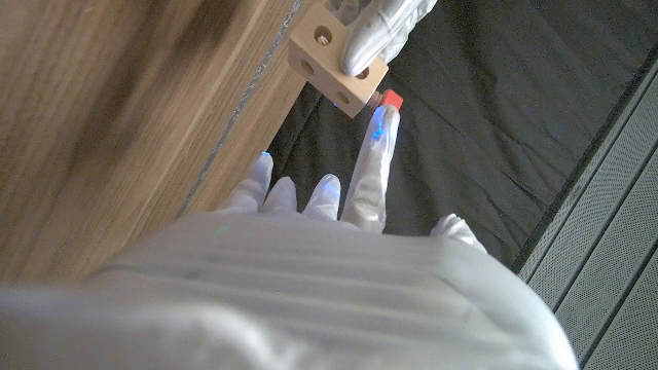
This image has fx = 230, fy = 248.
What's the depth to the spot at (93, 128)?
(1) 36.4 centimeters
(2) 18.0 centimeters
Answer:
2
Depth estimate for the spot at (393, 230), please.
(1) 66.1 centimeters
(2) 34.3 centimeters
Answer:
1
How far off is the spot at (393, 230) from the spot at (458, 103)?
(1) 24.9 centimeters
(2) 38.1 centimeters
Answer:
2
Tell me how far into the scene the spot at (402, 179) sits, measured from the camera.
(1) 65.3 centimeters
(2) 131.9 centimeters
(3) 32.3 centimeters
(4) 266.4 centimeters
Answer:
1
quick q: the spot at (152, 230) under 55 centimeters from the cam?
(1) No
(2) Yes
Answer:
2
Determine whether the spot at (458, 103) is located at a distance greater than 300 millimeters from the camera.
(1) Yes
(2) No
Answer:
1
